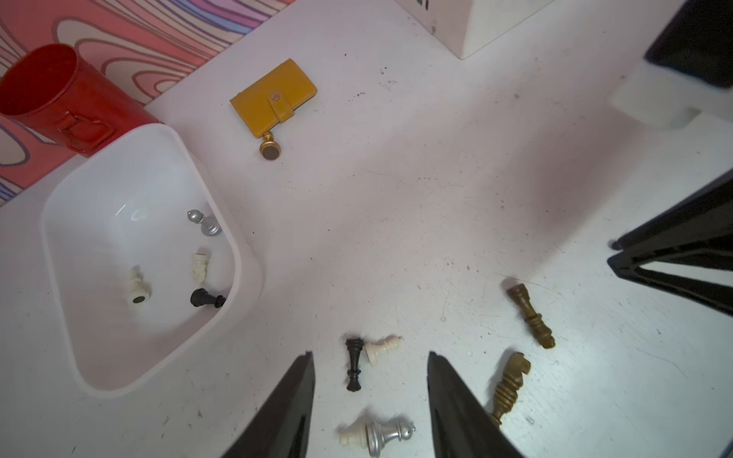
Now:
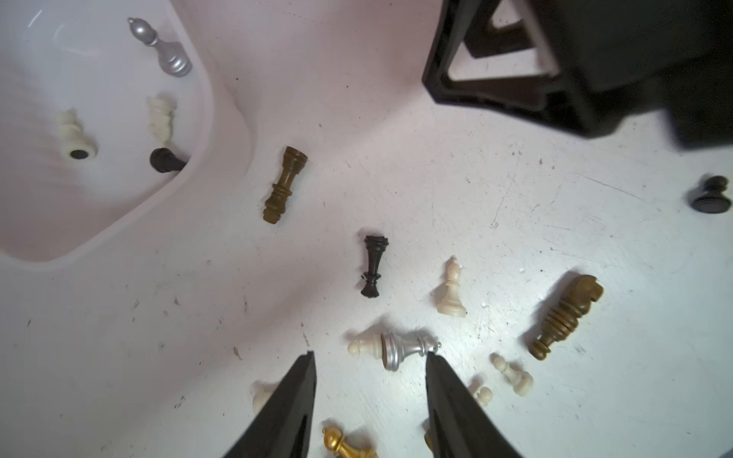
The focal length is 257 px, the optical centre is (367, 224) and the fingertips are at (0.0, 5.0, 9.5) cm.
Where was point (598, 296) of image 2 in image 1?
[528, 369]
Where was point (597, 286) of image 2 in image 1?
[525, 360]
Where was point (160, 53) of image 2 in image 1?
[203, 224]
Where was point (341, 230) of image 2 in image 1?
[330, 336]
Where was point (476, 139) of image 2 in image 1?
[420, 256]
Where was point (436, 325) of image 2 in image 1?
[410, 411]
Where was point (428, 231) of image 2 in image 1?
[394, 330]
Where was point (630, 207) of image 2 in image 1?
[539, 294]
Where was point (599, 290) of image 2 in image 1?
[527, 364]
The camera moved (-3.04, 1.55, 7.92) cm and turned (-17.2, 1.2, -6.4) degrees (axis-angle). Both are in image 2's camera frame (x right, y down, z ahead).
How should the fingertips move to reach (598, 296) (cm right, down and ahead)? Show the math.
Match in image 1: (528, 369)
Lens distortion: small
Corrected for the turn = (528, 369) rotated by (17.2, -1.2, 6.4) degrees = (492, 293)
Shift in x = 492 - 598 = -106 px
Pixels from centre = 492 - 367 = 125 px
Depth = (focal length × move right - pixels from centre × move ahead) / shift = (257 × (-3.04) - 125 × 7.92) / (-106) = (-781.28 - 990) / (-106) = -1771.28 / (-106) = 16.7 cm
Right of the camera ≈ 15.1 cm
Down from the camera ≈ 4.4 cm
Offset = (right, down, depth) - fingertips = (15.1, 4.4, 16.7) - (0.0, 5.0, 9.5) = (15.1, -0.6, 7.2) cm
Between the fingers? no
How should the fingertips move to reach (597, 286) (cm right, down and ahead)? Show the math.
Match in image 1: (525, 360)
Lens distortion: small
Corrected for the turn = (525, 360) rotated by (17.2, -1.2, 6.4) degrees = (491, 286)
Shift in x = 491 - 597 = -106 px
Pixels from centre = 491 - 367 = 124 px
Depth = (focal length × move right - pixels from centre × move ahead) / shift = (257 × (-3.04) - 124 × 7.92) / (-106) = (-781.28 - 982.08) / (-106) = -1763.36 / (-106) = 16.6 cm
Right of the camera ≈ 14.9 cm
Down from the camera ≈ 3.7 cm
Offset = (right, down, depth) - fingertips = (14.9, 3.7, 16.6) - (0.0, 5.0, 9.5) = (14.9, -1.3, 7.1) cm
Between the fingers? no
